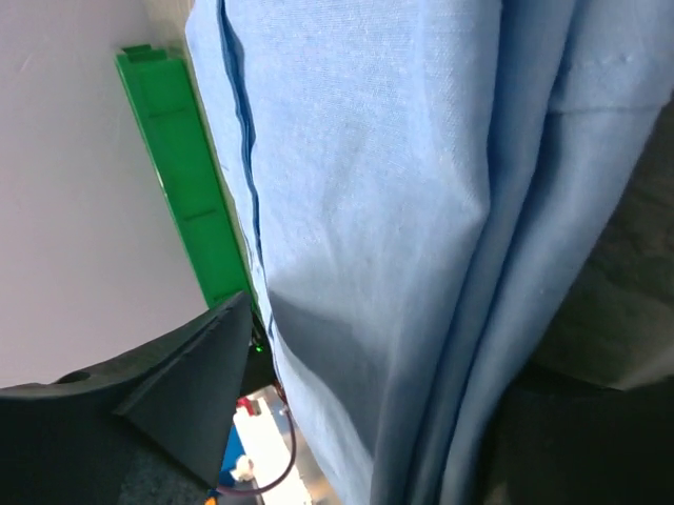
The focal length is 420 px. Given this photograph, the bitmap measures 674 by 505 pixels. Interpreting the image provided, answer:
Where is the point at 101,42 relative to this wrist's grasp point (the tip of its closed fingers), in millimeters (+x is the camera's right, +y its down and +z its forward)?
(-340, -314, 432)

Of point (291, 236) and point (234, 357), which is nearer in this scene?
point (234, 357)

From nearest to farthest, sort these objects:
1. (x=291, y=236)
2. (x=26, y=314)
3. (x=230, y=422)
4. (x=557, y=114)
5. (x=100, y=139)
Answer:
1. (x=557, y=114)
2. (x=230, y=422)
3. (x=291, y=236)
4. (x=100, y=139)
5. (x=26, y=314)

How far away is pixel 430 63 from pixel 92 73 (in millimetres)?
686

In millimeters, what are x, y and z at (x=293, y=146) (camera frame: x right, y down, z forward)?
(-16, -31, 124)

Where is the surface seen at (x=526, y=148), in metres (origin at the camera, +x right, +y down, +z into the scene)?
(0.028, -0.016, 0.064)

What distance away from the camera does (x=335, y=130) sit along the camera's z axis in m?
0.101

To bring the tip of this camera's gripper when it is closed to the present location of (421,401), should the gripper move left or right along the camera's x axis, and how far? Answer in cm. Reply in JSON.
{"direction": "right", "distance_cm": 2.4}

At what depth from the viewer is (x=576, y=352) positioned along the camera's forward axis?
92 mm

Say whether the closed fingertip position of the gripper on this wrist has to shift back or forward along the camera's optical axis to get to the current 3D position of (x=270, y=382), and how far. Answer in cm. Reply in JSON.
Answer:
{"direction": "forward", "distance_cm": 42.5}

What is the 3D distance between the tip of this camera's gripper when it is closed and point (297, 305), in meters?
0.012

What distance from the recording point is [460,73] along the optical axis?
61mm

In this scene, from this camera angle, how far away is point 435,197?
0.249 ft

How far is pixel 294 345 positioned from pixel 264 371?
43.7 cm

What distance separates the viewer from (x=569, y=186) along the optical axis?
0.205 ft

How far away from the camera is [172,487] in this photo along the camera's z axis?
0.263ft

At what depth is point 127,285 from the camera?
745mm

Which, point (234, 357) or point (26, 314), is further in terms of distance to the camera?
point (26, 314)

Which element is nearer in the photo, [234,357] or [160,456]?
[160,456]

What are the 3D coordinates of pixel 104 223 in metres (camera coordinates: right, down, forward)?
(-0.400, -0.045, 0.683)

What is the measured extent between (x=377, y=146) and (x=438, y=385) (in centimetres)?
5.6

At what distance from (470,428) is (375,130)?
62 mm

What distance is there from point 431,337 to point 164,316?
812mm

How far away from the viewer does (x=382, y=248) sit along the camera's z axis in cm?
9.8

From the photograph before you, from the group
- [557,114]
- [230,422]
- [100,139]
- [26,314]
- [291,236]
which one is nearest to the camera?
[557,114]

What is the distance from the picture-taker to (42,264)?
0.664 metres

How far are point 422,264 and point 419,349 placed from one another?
0.069 ft
